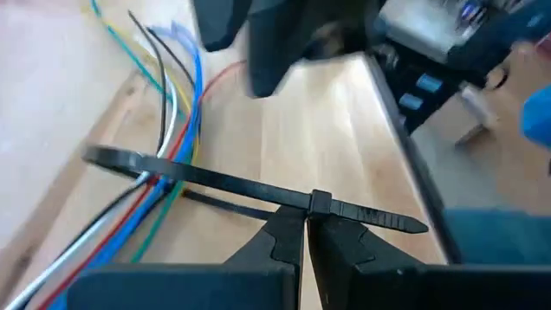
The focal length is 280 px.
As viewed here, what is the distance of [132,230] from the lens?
12.8 centimetres

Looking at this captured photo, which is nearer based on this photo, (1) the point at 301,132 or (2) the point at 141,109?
(2) the point at 141,109

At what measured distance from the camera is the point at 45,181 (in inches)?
4.97

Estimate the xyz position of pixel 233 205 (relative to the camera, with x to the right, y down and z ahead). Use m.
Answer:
(-0.023, 0.028, 0.156)

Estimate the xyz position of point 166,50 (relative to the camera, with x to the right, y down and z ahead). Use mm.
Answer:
(-82, -79, 211)

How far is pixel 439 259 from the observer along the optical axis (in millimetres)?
187

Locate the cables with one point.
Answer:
(184, 136)

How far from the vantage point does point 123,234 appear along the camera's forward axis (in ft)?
0.41

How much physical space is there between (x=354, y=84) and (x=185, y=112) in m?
0.19

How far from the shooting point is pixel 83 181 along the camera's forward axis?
5.22 inches

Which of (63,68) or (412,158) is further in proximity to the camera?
(412,158)

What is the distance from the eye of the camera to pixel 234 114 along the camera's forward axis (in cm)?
19.8

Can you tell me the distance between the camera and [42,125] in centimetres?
14.1

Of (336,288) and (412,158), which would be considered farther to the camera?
(412,158)

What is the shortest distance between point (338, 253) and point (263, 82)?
7.7cm

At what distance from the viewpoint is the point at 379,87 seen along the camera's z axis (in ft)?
1.01

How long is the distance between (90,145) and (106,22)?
0.367 feet

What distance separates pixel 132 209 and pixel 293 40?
110 millimetres

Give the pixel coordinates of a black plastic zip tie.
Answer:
(257, 194)
